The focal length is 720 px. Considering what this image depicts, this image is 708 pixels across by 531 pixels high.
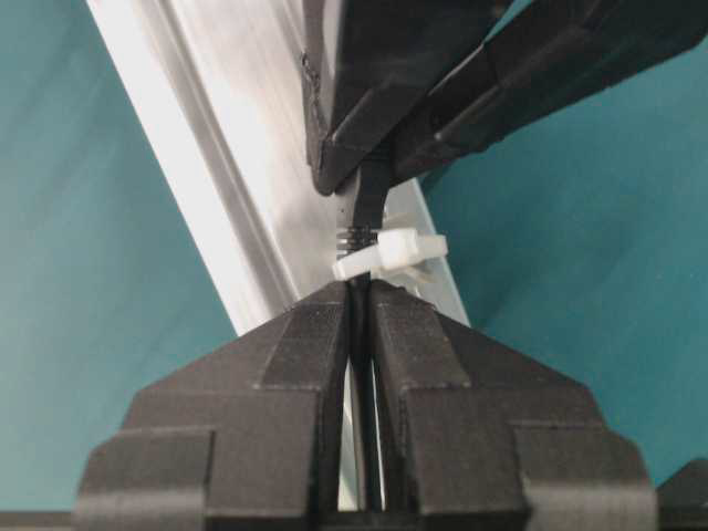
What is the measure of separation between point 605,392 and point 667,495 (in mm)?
39

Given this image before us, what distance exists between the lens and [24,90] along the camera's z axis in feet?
0.656

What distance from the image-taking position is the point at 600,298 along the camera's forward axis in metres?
0.231

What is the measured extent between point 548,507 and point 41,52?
7.20 inches

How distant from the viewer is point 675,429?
0.243m

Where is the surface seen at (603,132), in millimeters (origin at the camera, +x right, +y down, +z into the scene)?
(77, -44, 220)

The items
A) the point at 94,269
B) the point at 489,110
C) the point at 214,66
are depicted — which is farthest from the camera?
the point at 94,269

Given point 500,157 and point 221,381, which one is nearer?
point 221,381

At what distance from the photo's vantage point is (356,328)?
142mm

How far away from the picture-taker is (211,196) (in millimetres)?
185

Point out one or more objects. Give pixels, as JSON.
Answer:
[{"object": "USB cable", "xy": [367, 194]}]

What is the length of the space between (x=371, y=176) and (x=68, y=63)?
0.111 m

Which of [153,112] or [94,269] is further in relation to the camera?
[94,269]

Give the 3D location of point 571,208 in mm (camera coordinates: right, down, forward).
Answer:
(69, -21, 224)

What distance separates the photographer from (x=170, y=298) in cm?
21.5

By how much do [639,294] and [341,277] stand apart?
130 millimetres

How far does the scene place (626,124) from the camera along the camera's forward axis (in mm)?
220

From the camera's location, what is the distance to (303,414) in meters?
0.087
